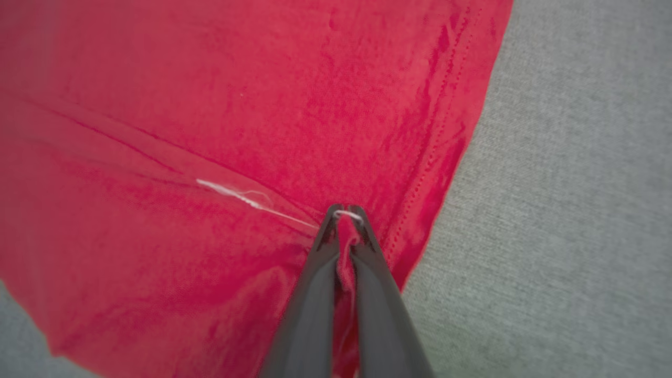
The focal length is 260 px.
Prompt: Give the depth of the point at <613, 344> relative to the camera.
Response: Approx. 8.3 cm

Prompt: What's the z-distance of the point at <388, 89> from the camera?
Response: Approx. 10.5 cm

Prompt: How long would a straight line from the point at <462, 155> to the point at <116, 201> be?
Response: Approx. 14.0 cm

Prompt: How far is the point at <483, 90> from where the picture was taken?
Response: Approx. 10.4 cm

Prompt: depth from camera for the point at <288, 119>
Response: Approx. 10.5 cm

Prompt: Checking: how far is the point at <116, 201> from my camera right now?
Response: Approx. 10.4 cm

Prompt: Where along the depth axis is the point at <462, 155>, counting from the camera?
Response: Approx. 9.9 cm

